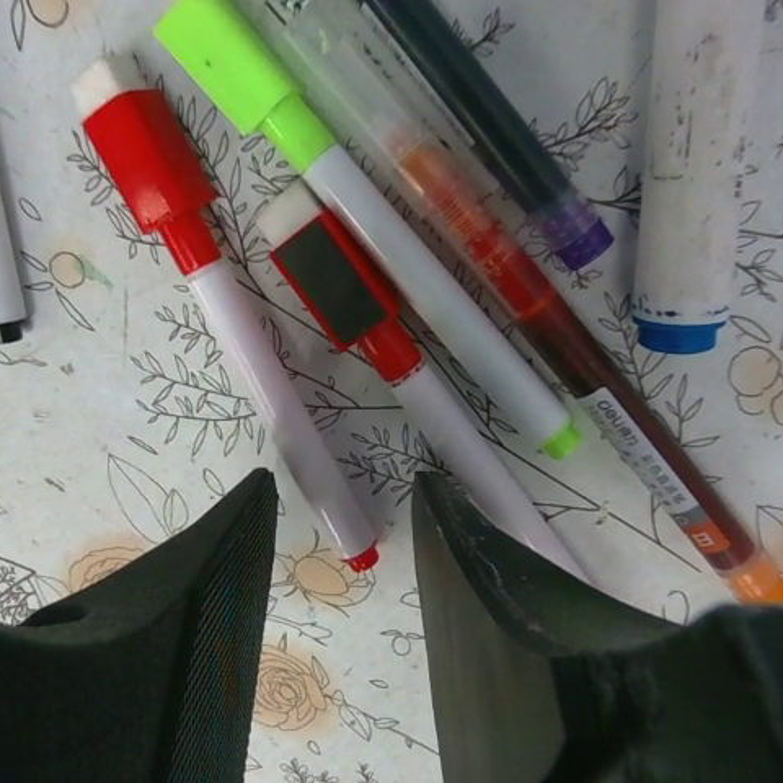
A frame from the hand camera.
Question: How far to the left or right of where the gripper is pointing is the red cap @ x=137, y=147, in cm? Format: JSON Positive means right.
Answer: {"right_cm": -3.8}

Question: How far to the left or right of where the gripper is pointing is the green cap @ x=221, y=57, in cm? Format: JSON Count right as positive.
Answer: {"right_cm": -2.1}

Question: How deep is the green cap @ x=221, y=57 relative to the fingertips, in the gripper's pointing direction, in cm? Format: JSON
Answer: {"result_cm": 3.9}

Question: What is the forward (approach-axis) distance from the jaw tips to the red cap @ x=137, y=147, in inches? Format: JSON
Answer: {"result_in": 1.4}

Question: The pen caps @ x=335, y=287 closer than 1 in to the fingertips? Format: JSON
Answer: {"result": false}

